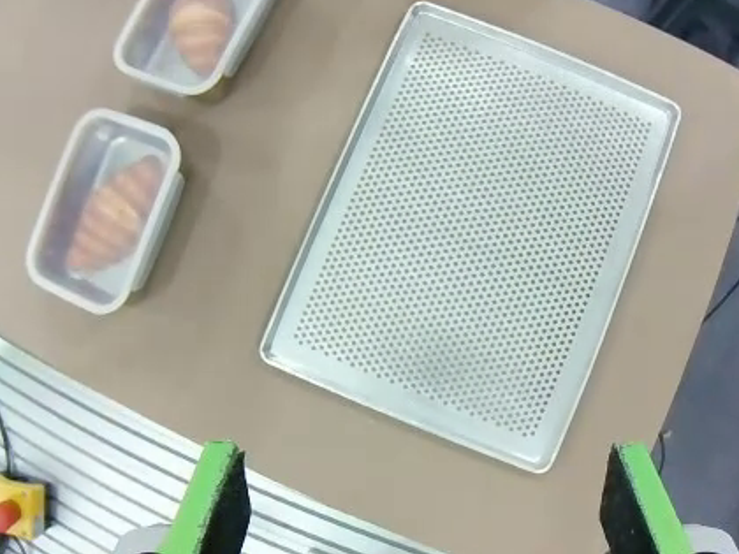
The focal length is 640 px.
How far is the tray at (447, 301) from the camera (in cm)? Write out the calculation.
True size: about 40.9 cm
Opposite edges: (400, 418), (554, 50)
Size in pixels = sqrt((554 - 400)^2 + (418 - 50)^2) = 399 px
Depth = focal length * true size / size in pixels = 640 * 40.9 / 399 = 65.6 cm
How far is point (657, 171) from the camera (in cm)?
62.2
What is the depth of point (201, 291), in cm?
62.3
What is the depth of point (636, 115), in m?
0.63
